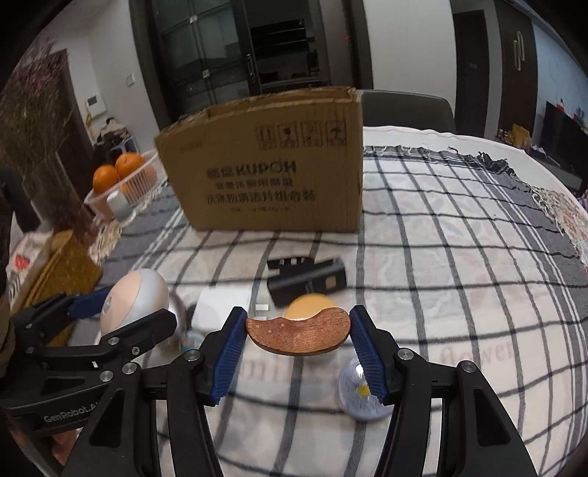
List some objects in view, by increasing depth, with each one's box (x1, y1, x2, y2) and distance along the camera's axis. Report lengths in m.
white charger: [191, 285, 251, 334]; 0.190 m
black plastic device: [267, 256, 347, 307]; 0.192 m
cardboard box: [155, 87, 363, 232]; 0.200 m
orange fruit: [115, 153, 145, 179]; 0.380 m
white plastic basket: [84, 150, 167, 222]; 0.434 m
black chair: [362, 90, 456, 134]; 0.571 m

